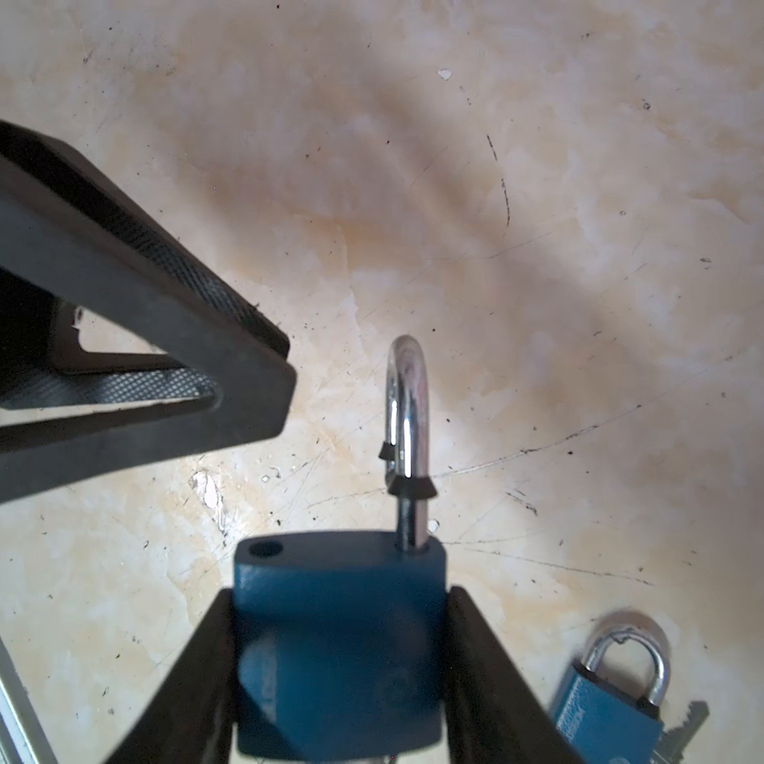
**Question:** Versus the blue padlock near [340, 661], is the key near [691, 726] closer or farther in camera depth?
**Answer:** Farther

**Question:** For horizontal centring in the photo, must the key near [691, 726] travel left or right?
**Answer:** Left

**Question:** Going by the image alone, is the blue padlock near [340, 661] on the right or the left of the key near [691, 726]?
**Answer:** Left

**Question:** Which vertical direction in image space increases the gripper's clearance from the key near [691, 726]?
**Answer:** Up

